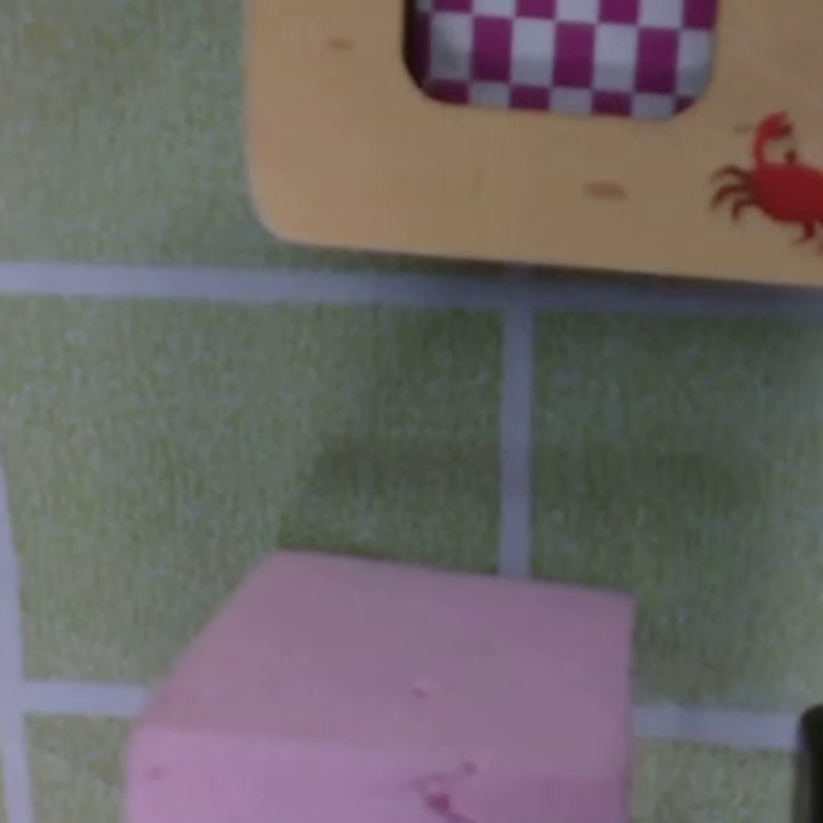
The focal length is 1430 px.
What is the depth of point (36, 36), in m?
0.13
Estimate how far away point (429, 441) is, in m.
0.13
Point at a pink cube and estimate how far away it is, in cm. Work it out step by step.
Location: (379, 783)
Opposite edges: (127, 776), (626, 785)
Apparent size = sqrt((626 - 127)^2 + (785 - 776)^2) = 499 px
Actual size: about 3.4 cm
Depth = focal length * actual size / apparent size = 1430 * 3.4 / 499 = 9.7 cm
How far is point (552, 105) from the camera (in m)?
0.12
